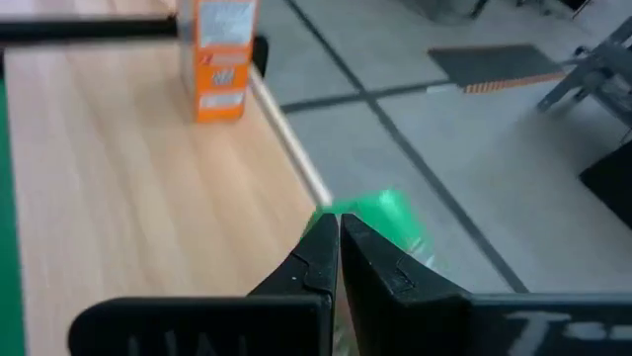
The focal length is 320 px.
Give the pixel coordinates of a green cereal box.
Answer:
(380,214)

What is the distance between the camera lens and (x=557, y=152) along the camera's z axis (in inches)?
76.06

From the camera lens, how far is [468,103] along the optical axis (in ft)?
6.625

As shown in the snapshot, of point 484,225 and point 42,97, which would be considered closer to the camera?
point 42,97

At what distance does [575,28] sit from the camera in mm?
3384

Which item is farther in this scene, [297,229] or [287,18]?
[287,18]

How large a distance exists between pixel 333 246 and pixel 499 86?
2.588m

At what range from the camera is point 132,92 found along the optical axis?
0.287m

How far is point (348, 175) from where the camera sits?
56.41 inches

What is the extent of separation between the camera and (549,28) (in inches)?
126.14

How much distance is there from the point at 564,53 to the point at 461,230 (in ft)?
8.506

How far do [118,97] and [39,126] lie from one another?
0.202ft

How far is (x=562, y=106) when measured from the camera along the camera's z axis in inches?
90.29

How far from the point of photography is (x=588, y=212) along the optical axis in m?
1.679

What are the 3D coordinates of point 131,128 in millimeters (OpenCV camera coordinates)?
(-150, -40, 265)

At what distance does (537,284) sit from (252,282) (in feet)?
5.005

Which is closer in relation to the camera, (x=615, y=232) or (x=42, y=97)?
(x=42, y=97)

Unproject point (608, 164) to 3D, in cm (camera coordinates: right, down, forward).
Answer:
(153.8, -6.2, 166.1)
